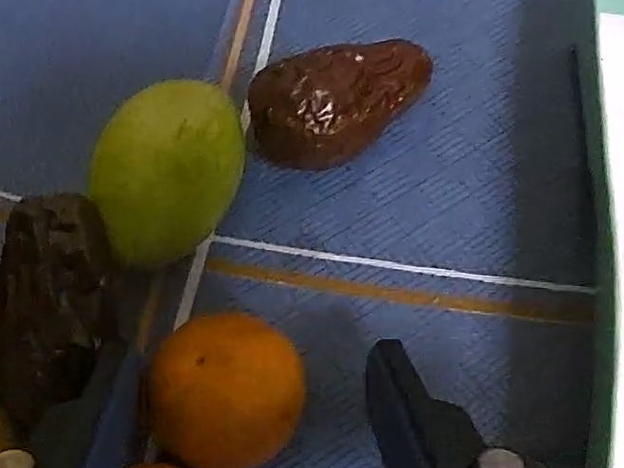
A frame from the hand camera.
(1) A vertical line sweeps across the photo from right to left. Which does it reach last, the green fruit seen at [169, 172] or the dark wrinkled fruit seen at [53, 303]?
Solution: The dark wrinkled fruit.
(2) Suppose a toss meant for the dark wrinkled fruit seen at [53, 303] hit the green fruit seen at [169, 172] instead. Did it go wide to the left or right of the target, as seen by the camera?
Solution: Right.
